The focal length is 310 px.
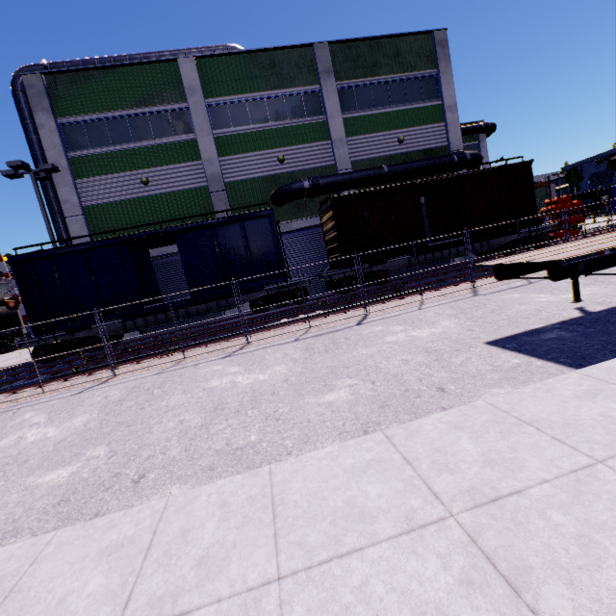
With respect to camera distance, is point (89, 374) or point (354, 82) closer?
point (89, 374)

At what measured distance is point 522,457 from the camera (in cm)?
256

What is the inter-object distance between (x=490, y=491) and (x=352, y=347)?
604 cm

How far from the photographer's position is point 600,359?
15.9 feet

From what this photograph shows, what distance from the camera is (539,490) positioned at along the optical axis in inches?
87.3

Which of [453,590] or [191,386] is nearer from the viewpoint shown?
[453,590]

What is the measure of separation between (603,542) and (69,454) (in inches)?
284

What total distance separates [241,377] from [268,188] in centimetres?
1468

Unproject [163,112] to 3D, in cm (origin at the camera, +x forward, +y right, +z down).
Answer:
(1778, -836, -1131)

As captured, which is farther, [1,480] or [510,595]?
[1,480]

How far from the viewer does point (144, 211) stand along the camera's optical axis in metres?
18.0

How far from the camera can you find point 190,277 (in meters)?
13.9

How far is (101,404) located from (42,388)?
3430mm

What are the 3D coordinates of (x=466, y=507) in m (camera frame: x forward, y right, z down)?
(2.21, 1.13, 1.43)

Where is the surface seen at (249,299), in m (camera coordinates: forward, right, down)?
(14.60, -2.76, -0.39)

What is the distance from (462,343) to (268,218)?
10.3 m

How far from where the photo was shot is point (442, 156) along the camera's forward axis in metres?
19.3

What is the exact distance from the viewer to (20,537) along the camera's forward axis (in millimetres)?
3629

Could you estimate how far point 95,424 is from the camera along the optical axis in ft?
22.1

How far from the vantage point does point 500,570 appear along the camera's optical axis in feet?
5.76

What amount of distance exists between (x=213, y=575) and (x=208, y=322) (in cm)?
1525

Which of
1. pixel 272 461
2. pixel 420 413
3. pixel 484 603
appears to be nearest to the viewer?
pixel 484 603

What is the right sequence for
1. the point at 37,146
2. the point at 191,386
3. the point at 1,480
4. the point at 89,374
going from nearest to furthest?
1. the point at 1,480
2. the point at 191,386
3. the point at 89,374
4. the point at 37,146
